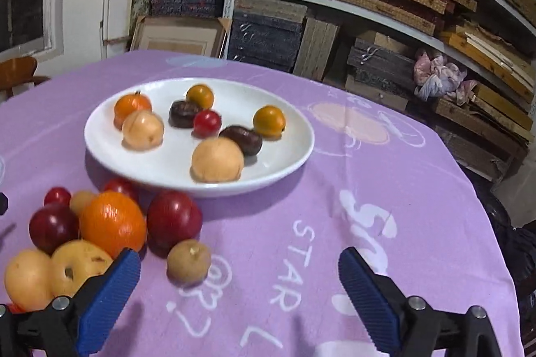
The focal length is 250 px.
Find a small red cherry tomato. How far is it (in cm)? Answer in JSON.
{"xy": [207, 124], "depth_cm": 27.0}
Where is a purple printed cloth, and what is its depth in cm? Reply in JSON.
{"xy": [264, 355], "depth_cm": 12.6}
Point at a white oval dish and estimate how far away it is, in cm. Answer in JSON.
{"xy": [163, 167], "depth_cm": 23.7}
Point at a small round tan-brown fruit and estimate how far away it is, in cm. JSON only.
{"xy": [189, 258], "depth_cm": 14.9}
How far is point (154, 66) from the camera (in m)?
0.551
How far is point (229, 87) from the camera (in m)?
0.368
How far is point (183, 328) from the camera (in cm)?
13.3
